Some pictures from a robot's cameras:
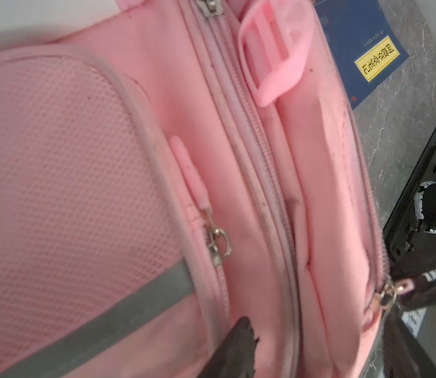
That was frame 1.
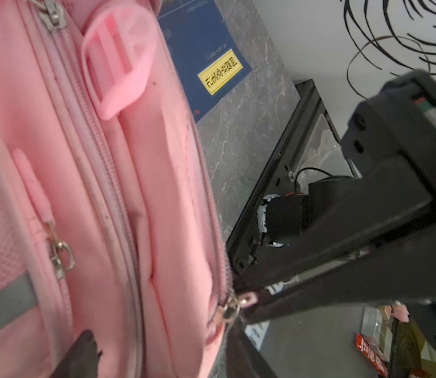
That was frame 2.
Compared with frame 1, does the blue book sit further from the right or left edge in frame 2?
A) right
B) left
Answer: A) right
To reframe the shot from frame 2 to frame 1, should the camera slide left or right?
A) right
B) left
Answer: B) left
